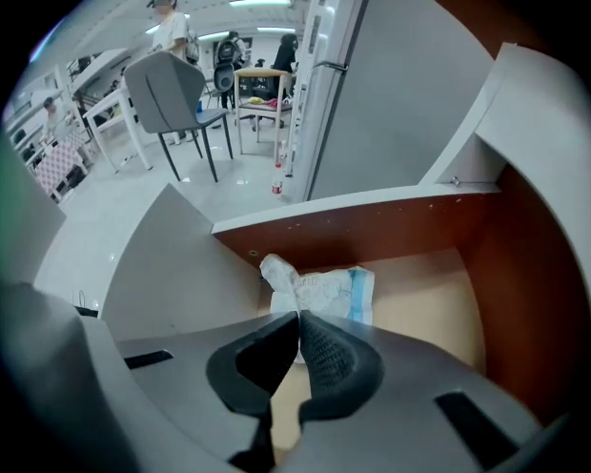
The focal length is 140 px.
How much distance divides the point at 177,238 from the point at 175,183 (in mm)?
1387

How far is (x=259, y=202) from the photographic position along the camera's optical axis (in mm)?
1006

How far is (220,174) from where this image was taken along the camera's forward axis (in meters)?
1.120

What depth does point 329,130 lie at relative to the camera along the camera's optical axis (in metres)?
0.383

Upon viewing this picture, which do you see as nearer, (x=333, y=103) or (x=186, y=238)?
(x=186, y=238)

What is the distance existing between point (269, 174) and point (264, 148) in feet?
1.643

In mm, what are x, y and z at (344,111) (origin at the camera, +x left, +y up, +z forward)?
(-142, 363, 329)

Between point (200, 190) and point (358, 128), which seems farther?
point (200, 190)

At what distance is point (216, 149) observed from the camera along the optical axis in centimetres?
133.6

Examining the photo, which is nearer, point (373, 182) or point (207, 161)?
point (373, 182)

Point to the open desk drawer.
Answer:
(440,299)

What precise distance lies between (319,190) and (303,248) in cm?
49.8

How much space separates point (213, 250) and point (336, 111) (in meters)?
0.469

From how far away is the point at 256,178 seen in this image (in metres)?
1.141

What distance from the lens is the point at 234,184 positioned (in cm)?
107.0

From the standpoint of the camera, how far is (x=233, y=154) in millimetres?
1299

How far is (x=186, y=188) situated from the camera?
0.991 m

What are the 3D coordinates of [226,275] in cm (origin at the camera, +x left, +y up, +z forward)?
(7.3, -4.1, 14.2)
